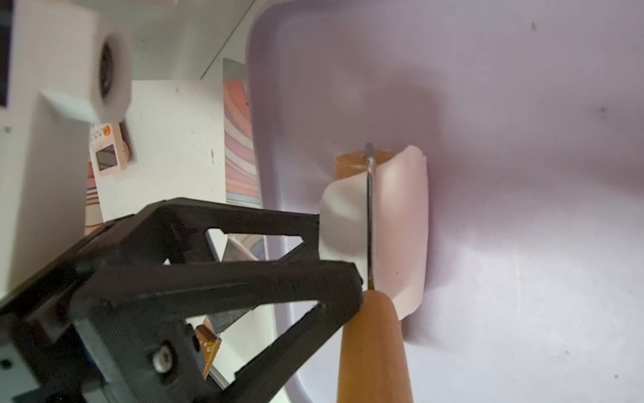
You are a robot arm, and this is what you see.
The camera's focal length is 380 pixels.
Input: Give the depth of the point at (313, 136) relative to the camera.
Output: 0.226 meters
Input: Depth ordering question: the point at (205, 29) in front of the point at (111, 293) relative to the camera? Yes or no?
Output: No
Input: How much distance separates the camera from the point at (578, 132)?
Output: 0.118 meters
Input: Camera distance of the point at (64, 128)?
Output: 0.148 meters
Input: Judge whether the point at (10, 42) lies more than 0.3 meters away from the camera. Yes or no?
Output: No
Input: Guess how far the point at (590, 231) is from the lens.
Output: 0.121 meters
